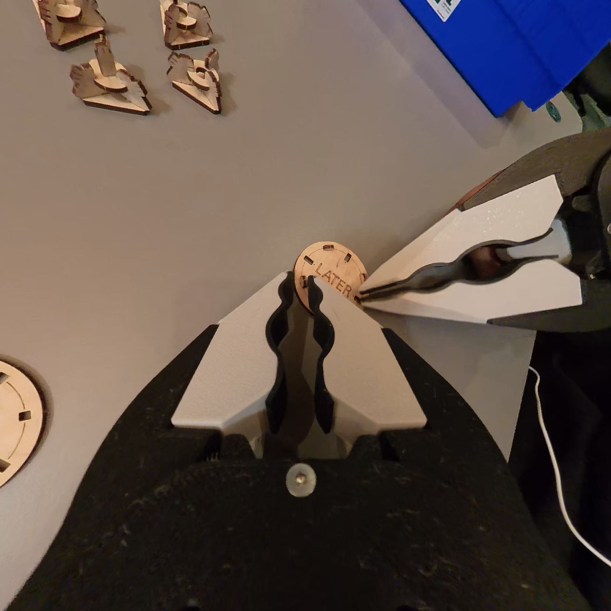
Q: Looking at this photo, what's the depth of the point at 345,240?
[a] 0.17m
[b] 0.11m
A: [a]
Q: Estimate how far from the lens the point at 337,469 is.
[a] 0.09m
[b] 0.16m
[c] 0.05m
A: [c]
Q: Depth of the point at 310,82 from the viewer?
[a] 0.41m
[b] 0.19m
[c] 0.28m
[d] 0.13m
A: [b]
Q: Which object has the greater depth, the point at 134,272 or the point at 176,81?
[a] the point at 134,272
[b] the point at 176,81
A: [b]
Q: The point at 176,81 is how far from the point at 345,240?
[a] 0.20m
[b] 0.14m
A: [b]
